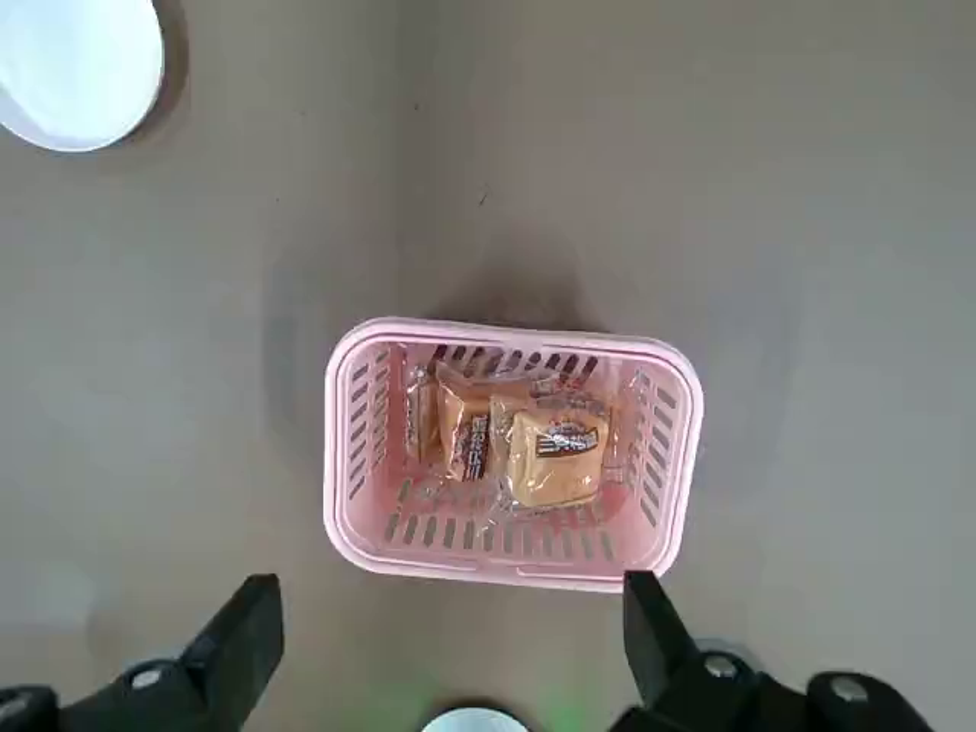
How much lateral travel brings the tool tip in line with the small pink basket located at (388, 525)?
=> left: 8.0 cm
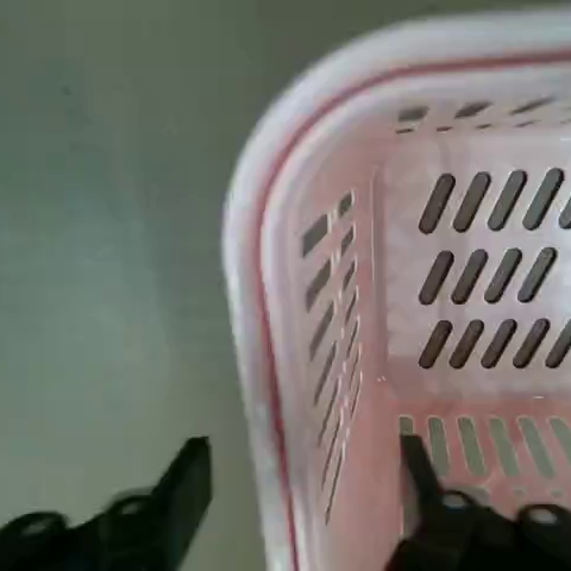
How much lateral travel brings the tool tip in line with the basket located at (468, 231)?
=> right: 8.1 cm
